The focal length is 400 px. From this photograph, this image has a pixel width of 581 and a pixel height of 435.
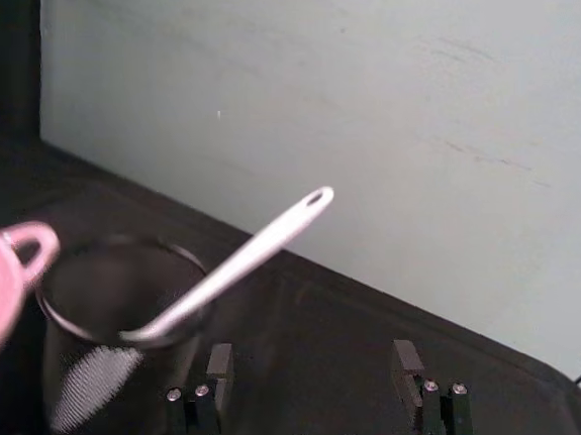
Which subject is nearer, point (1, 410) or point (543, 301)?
point (1, 410)

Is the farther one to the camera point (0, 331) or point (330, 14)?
point (330, 14)

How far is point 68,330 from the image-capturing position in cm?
17.4

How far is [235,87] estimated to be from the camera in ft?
2.429

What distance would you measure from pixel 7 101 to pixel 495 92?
93.7 cm

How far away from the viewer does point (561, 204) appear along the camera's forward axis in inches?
26.42

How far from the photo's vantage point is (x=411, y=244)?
767 millimetres

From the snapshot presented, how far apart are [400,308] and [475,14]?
46.6cm

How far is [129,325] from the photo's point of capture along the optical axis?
25.1cm

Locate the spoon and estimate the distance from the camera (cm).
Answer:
[240,258], 21.7 cm

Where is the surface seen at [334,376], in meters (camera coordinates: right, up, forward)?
(0.038, -0.138, 0.347)

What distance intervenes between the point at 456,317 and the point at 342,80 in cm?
51.5

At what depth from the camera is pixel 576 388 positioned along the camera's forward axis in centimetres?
42.3

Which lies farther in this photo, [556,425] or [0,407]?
[556,425]

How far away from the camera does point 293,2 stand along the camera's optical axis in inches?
25.90

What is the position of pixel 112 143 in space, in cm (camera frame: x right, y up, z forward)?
(-39.2, 16.3, 86.5)

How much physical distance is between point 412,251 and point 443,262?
0.060 metres

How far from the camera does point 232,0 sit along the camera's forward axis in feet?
2.240
